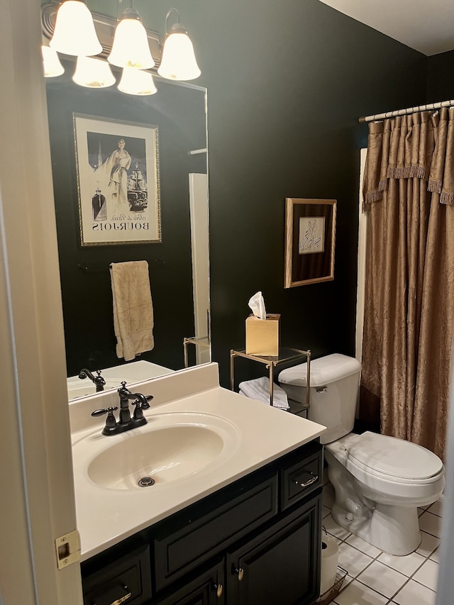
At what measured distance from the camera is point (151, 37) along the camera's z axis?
165 cm

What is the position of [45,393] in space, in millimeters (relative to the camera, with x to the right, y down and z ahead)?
(-268, 134, 685)

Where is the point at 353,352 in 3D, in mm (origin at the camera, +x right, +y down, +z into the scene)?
(773, 307, 2842)

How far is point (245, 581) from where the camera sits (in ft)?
4.68

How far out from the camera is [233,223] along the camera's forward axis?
6.72 feet

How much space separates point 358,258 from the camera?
279 centimetres

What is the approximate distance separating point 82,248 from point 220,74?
94cm

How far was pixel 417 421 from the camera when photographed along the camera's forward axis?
8.32 feet

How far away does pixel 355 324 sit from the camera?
2820 mm

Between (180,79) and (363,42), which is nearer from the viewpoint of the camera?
(180,79)

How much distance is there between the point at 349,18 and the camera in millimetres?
2420

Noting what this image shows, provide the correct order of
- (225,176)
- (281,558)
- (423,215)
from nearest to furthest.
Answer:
(281,558) < (225,176) < (423,215)

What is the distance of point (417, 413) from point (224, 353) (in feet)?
3.92

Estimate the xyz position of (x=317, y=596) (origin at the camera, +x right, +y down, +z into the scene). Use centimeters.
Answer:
(34, 110, 174)

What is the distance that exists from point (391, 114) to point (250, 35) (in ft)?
2.95

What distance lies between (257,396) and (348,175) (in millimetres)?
1377

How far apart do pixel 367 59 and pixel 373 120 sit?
0.35 meters

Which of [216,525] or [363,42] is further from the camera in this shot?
[363,42]

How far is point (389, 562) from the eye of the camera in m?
2.11

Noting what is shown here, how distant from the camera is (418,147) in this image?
238cm

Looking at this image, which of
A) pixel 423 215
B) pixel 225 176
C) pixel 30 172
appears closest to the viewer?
pixel 30 172

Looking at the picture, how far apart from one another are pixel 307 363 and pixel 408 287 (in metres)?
0.85

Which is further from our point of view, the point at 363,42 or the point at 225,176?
the point at 363,42
